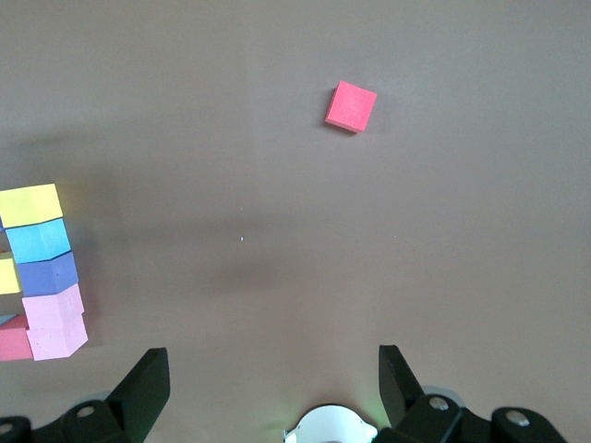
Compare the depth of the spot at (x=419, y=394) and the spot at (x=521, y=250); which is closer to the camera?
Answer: the spot at (x=419, y=394)
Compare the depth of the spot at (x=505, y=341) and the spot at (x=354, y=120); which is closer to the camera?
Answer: the spot at (x=354, y=120)
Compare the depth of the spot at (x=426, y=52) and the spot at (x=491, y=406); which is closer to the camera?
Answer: the spot at (x=426, y=52)
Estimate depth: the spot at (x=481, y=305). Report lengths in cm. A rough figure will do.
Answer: 67 cm
